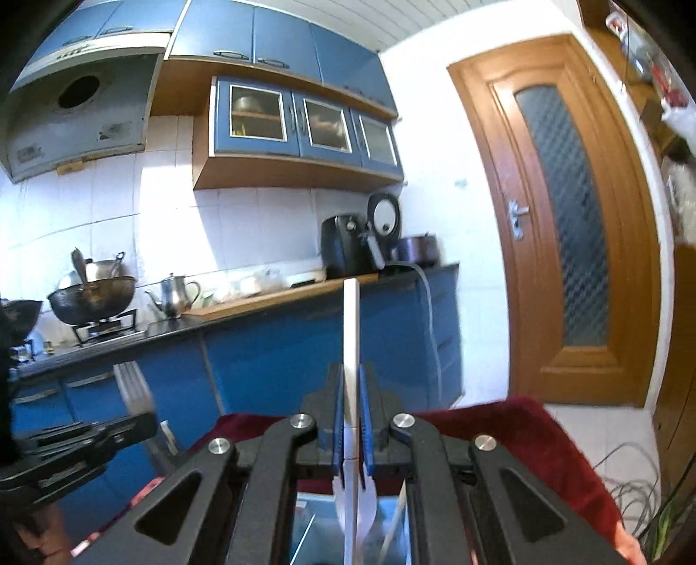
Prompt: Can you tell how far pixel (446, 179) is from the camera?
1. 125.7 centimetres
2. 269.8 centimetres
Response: 1

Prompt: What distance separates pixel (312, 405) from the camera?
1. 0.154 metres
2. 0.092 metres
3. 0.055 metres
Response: 2

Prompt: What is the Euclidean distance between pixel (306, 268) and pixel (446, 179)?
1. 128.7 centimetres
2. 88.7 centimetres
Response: 2

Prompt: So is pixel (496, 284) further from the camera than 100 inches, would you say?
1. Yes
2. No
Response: 2

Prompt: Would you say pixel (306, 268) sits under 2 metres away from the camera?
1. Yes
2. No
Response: 1

